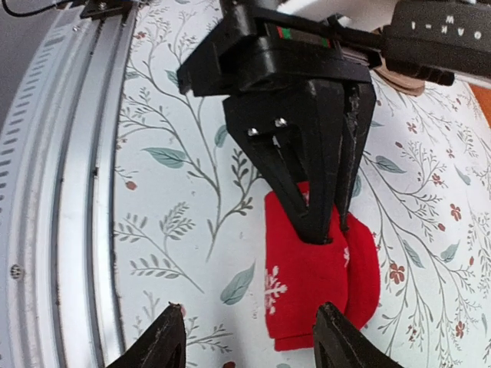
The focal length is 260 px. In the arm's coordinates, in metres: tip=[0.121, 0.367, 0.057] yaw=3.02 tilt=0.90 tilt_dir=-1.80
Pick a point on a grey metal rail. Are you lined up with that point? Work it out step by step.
Grey metal rail: pixel (69, 192)
Going straight down, the gripper lands at: (238, 311)
Offset right in the picture ≈ -0.120 m
Offset up in the picture ≈ 0.071 m
Picture right, in the arm's axes = (cos(yaw), sin(yaw)) = (cos(3.02), sin(3.02)) = (-0.993, 0.121)
Picture up, in the arm's axes = (-sin(yaw), cos(yaw)) = (-0.121, -0.993)
Move = offset right · picture right + offset up · picture up = -0.120 · (-0.993, 0.121) + 0.071 · (-0.121, -0.993) = (0.111, -0.085) m
New position = tip + move = (0.121, 0.367) + (0.111, -0.085) = (0.232, 0.282) m
Length of the move = √(0.111² + (-0.085)²) = 0.140 m
Lined up (within 0.02 m)? 0.140 ≥ 0.02, so no
